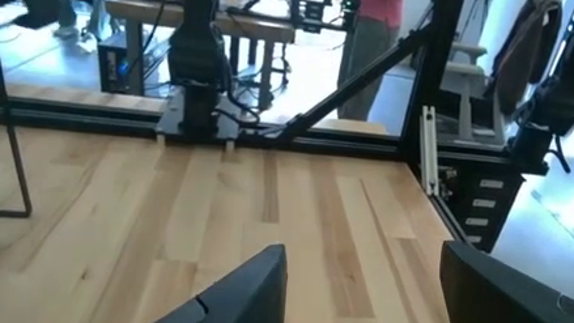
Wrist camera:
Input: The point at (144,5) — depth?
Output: The depth is 187.8 centimeters.
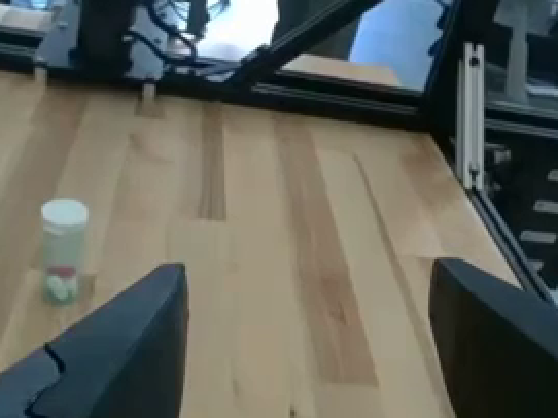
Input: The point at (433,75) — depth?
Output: The depth is 71.6 centimeters.
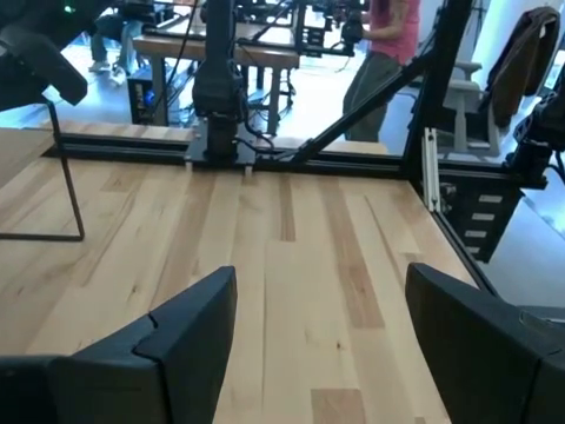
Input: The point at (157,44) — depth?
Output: The depth is 180.7 centimeters.
